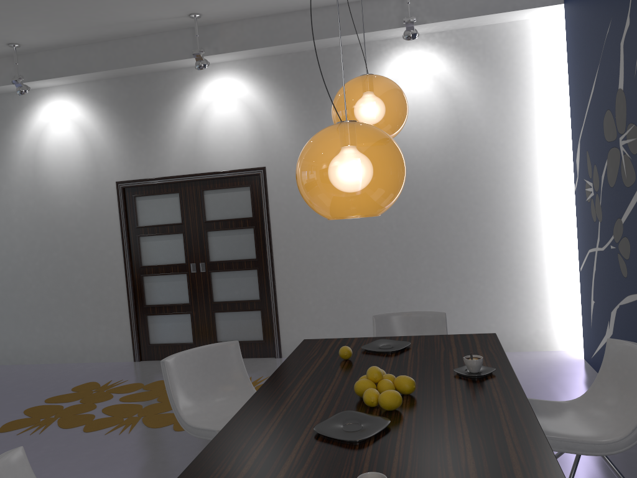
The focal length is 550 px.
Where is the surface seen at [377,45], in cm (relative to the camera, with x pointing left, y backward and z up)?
(-59, -553, 194)

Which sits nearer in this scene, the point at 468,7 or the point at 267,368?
the point at 468,7

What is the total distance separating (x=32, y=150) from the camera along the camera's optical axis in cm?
640

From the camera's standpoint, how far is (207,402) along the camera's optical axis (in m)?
3.16

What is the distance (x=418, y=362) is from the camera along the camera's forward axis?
268 cm

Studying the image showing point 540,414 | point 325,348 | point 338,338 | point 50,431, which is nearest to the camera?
point 540,414

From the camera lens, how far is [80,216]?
6330 mm

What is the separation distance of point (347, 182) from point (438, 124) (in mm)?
4106

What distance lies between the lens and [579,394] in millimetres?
4194

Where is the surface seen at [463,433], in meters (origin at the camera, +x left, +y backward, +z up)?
(-0.48, -1.83, -0.65)

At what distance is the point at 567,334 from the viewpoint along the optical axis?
5.36 m

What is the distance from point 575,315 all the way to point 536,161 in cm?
154

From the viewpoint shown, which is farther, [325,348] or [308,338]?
[308,338]

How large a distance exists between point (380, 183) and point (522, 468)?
913 mm

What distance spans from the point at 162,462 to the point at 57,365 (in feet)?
11.5

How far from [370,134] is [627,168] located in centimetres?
269

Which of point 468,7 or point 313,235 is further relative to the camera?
point 313,235

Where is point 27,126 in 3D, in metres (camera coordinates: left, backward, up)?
(3.37, -6.39, 1.31)

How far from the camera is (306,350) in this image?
3.08 metres

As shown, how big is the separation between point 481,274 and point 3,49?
5.45 metres

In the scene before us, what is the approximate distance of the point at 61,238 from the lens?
6.40 m

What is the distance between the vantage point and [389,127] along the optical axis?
2463 mm

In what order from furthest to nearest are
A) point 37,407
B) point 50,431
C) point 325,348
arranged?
point 37,407 > point 50,431 > point 325,348
